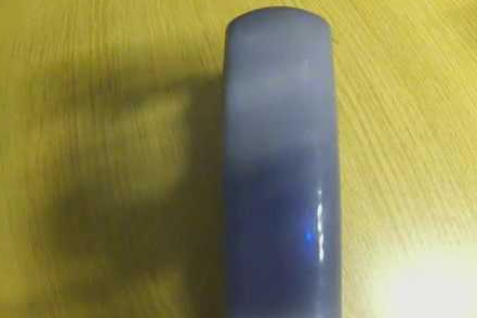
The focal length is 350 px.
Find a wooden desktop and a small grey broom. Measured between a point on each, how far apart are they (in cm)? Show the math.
Wooden desktop: at (81, 126), depth: about 15.0 cm
Small grey broom: at (282, 201), depth: about 10.2 cm
Offset across the image: about 11.0 cm
Depth offset = 15.0 - 10.2 = 4.8 cm
Total distance = sqrt(offset across the image^2 + depth offset^2) = sqrt(11.0^2 + 4.8^2) = 12.0 cm
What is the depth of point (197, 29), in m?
0.16
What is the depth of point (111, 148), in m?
0.15
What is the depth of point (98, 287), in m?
0.14
